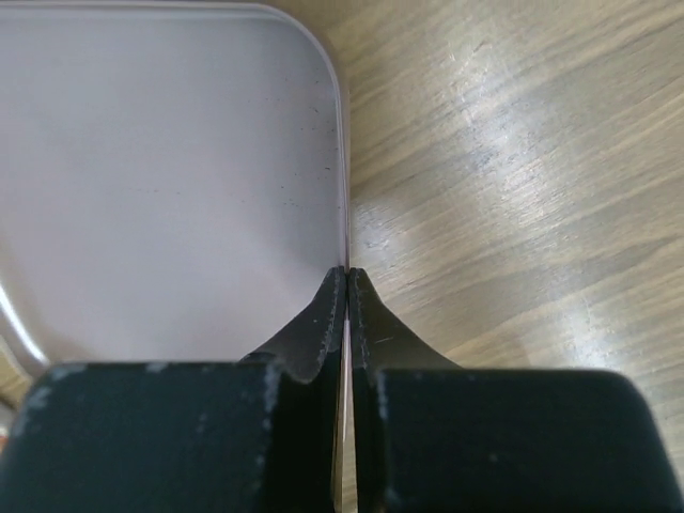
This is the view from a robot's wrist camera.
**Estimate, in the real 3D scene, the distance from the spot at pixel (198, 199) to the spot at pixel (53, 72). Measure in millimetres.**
Estimated: 69 mm.

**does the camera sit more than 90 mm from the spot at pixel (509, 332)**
Yes.

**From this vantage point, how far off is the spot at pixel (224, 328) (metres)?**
The depth is 0.198 m.

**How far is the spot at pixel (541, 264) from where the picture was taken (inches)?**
7.1 in.

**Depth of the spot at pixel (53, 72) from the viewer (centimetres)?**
It's about 15.6 cm away.

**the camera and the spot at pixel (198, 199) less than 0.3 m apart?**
Yes.

